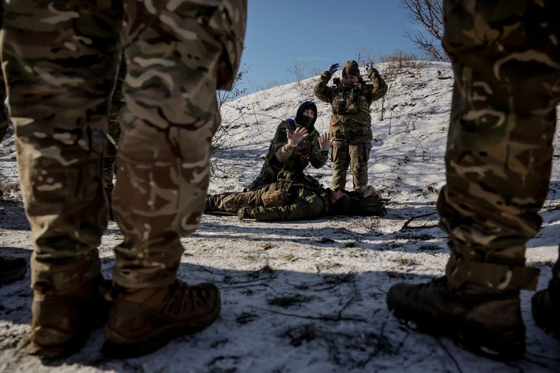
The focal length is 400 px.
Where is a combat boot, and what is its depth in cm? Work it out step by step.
Pixel: (463, 317)
Edges: (388, 294), (523, 336)
Size in the image = sqrt((523 - 388)^2 + (336 - 294)^2) = 141 px
Actual size: about 32.5 cm
Distance = focal length * actual size / size in the image = 400 * 32.5 / 141 = 92.2 cm
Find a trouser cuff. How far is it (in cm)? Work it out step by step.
Pixel: (491, 275)
Edges: (446, 271), (538, 279)
Size in the image = sqrt((538 - 446)^2 + (279 - 271)^2) = 92 px
Actual size: about 20.5 cm
Distance = focal length * actual size / size in the image = 400 * 20.5 / 92 = 89.1 cm
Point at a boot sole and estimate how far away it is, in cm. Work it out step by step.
Pixel: (469, 336)
Edges: (389, 309), (524, 353)
Size in the image = sqrt((524 - 389)^2 + (353 - 309)^2) = 142 px
Actual size: about 32.3 cm
Distance = focal length * actual size / size in the image = 400 * 32.3 / 142 = 91.0 cm
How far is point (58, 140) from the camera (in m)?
0.942
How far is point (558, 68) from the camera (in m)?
0.859
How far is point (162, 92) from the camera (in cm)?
86.9
